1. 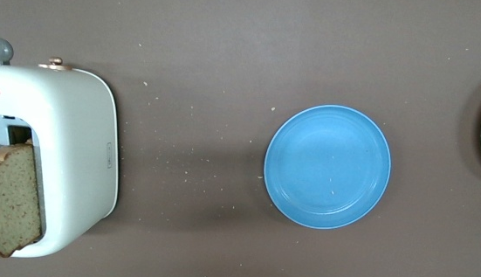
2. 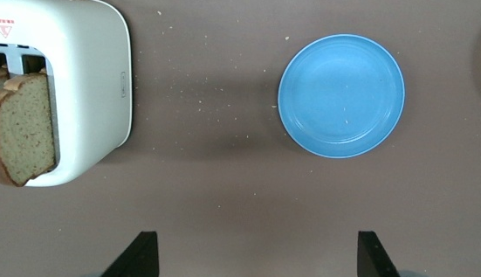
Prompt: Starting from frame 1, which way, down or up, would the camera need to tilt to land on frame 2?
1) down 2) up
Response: 1

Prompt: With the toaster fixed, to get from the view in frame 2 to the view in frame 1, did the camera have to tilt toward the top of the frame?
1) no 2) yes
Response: 2

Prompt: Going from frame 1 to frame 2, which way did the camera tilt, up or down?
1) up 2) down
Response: 2

